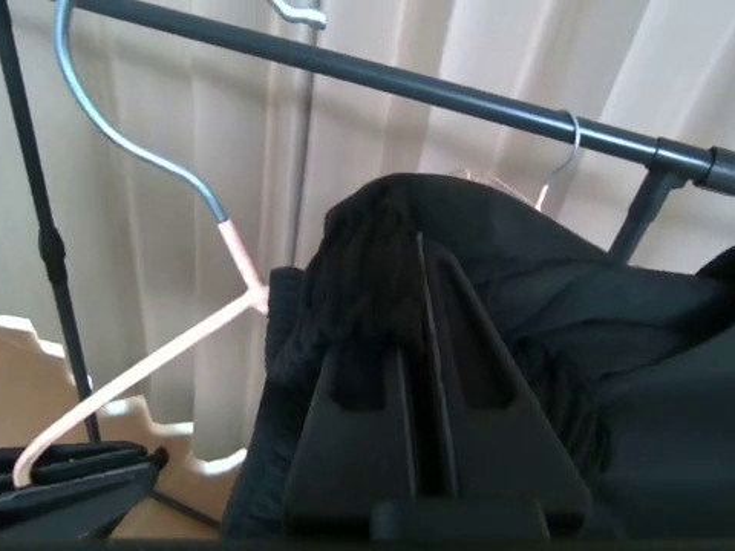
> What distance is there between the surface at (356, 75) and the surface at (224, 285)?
It comes to 66.1 cm.
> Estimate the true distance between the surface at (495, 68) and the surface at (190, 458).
roughly 124.6 cm
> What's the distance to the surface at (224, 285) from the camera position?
103.5 cm.
